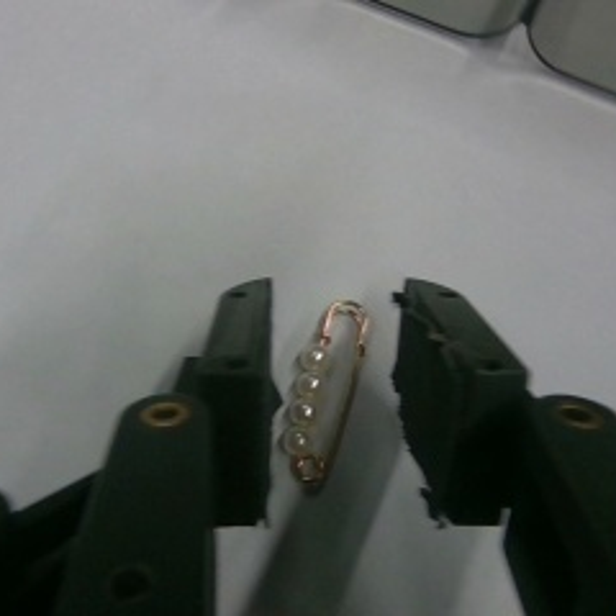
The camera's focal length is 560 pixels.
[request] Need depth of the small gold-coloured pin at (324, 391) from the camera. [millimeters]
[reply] 115 mm
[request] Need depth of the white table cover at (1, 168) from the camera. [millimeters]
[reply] 133 mm
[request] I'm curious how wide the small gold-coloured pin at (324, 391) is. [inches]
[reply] 0.5 in
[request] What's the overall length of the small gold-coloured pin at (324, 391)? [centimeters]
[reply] 3.9 cm
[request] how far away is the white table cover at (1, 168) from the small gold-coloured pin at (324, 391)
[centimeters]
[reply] 9.3 cm
